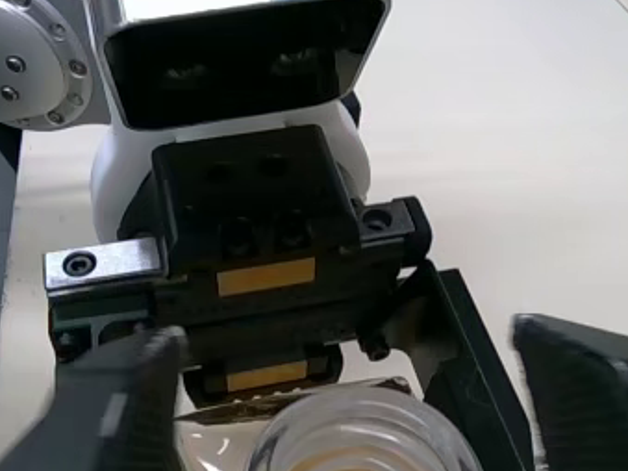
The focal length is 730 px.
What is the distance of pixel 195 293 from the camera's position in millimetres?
127

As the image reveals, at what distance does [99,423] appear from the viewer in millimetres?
68

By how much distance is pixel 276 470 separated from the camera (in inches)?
3.90

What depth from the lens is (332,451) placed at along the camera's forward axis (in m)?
0.103

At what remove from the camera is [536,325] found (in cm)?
9.5

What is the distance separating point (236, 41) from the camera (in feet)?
0.326

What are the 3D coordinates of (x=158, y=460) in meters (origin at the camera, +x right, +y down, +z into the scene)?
(-0.017, 0.025, 0.078)

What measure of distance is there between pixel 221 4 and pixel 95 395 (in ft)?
0.164

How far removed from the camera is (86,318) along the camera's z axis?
0.402 ft

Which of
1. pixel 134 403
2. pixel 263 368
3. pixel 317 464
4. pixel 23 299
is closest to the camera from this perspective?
pixel 134 403

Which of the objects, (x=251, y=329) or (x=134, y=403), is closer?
(x=134, y=403)

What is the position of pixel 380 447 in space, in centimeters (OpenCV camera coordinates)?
(1.0, 3.1, 10.3)

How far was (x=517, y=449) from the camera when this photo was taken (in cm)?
12.4

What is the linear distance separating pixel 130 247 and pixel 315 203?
3.3 centimetres

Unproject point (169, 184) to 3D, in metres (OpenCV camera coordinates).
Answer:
(-0.025, -0.009, 0.127)

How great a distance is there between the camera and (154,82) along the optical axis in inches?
4.12

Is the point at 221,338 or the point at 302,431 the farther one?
the point at 221,338

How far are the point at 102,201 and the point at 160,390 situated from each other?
0.088 metres

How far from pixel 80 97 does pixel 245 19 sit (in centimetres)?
13.7

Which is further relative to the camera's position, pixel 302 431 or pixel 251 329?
pixel 251 329

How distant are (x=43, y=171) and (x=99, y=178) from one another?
0.656 feet

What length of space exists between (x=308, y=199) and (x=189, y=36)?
43 mm

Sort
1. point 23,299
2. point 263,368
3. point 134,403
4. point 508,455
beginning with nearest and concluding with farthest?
point 134,403 < point 508,455 < point 263,368 < point 23,299
